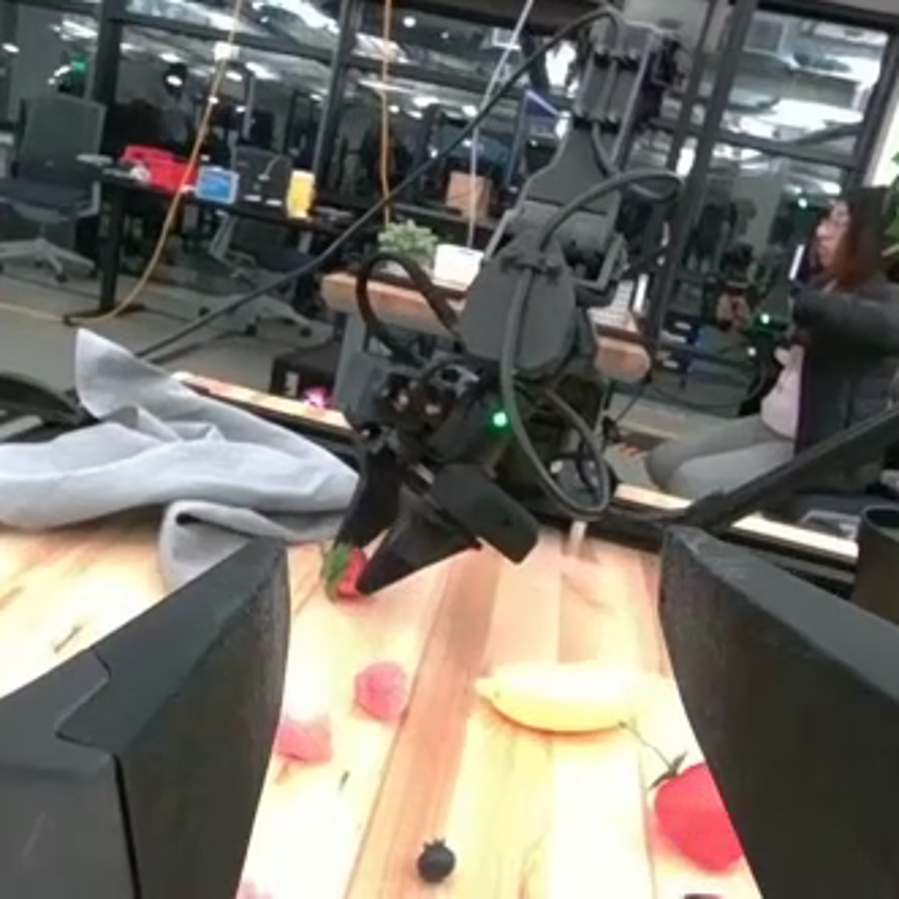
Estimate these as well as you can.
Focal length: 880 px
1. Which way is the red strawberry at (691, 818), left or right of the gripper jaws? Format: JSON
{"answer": "right"}
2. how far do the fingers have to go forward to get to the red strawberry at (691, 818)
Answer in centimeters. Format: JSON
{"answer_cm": 21.3}
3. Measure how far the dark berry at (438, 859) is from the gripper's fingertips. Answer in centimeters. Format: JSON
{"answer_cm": 28.7}
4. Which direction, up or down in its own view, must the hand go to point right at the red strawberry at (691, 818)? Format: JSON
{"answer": "down"}
